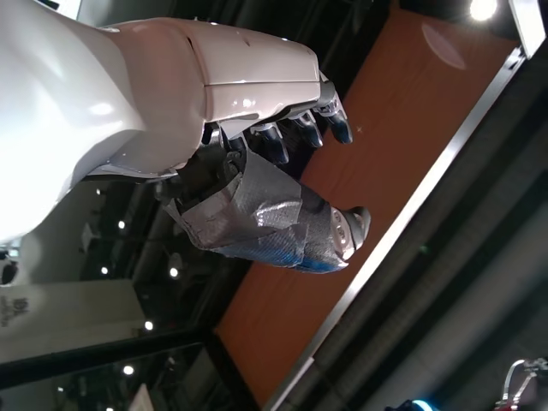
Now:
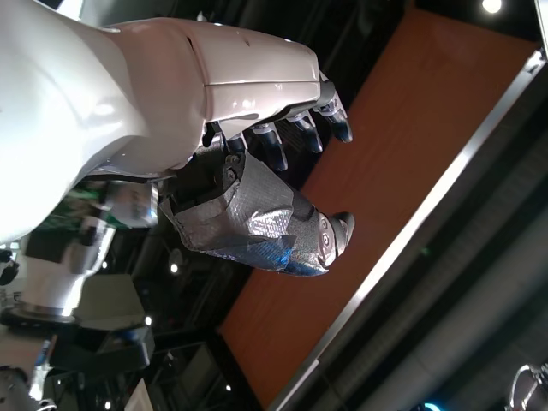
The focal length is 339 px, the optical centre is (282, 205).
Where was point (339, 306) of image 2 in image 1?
[331, 304]
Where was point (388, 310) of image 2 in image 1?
[388, 309]
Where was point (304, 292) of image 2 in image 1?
[297, 290]
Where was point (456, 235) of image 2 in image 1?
[454, 232]
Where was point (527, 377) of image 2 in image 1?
[520, 371]
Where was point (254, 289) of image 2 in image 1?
[249, 289]
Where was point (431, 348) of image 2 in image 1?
[432, 347]
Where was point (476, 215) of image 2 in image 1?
[473, 212]
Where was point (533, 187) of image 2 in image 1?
[529, 183]
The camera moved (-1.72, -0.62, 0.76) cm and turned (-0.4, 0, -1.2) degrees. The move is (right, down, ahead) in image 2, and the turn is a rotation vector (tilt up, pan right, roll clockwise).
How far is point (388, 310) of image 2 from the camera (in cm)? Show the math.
Match in image 1: (388, 309)
Lens distortion: small
Without the rotation = (388, 309) rotated by (0.4, 0, 1.2) degrees = (386, 309)
Parallax in x = 386 - 388 = -2 px, too small to triangulate
Estimated depth ≈ 287.6 cm
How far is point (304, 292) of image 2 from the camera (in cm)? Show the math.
Match in image 1: (297, 290)
Lens distortion: small
Without the rotation = (297, 290) rotated by (0.4, 0, 1.2) degrees = (295, 288)
Parallax in x = 295 - 304 = -9 px, too small to triangulate
Estimated depth ≈ 73.5 cm
